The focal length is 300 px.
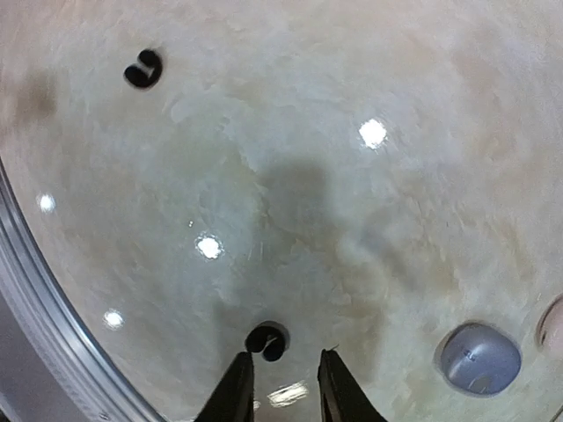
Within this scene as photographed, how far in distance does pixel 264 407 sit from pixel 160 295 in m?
0.119

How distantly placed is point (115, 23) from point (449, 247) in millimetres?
282

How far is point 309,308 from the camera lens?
181 mm

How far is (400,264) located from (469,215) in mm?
51

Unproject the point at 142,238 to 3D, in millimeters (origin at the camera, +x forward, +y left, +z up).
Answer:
(195, 98, -20)

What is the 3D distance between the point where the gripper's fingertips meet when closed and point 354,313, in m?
0.094

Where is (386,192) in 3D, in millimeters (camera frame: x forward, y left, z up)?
(162, -58, 10)

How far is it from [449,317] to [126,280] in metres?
0.232

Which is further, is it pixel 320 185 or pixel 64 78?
pixel 64 78

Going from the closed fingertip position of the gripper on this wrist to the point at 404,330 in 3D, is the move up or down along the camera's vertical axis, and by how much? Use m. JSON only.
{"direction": "down", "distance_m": 0.025}

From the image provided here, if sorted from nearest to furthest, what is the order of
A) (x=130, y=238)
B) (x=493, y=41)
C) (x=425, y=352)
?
(x=493, y=41) → (x=425, y=352) → (x=130, y=238)

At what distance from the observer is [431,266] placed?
0.164 metres

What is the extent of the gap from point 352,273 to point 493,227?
0.310 ft

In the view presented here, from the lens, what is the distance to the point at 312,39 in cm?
15.5

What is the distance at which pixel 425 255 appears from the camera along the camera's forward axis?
0.536ft

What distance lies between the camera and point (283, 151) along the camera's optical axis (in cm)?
16.9

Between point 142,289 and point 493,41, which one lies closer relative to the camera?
point 493,41

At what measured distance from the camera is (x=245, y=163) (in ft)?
0.570

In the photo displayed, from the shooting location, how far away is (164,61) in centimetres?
17.3

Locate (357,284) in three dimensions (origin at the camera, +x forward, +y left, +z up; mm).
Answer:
(173, -45, -45)

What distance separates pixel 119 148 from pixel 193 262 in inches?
3.82

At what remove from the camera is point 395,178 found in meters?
0.160

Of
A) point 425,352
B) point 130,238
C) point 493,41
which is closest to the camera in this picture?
point 493,41

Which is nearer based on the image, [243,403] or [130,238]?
[243,403]

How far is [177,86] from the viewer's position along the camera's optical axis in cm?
17.4

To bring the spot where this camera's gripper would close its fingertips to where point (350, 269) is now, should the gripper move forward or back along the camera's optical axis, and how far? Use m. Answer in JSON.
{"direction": "forward", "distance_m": 0.079}

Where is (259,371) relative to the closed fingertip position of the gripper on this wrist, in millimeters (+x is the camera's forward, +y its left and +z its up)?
(102, 18, -64)
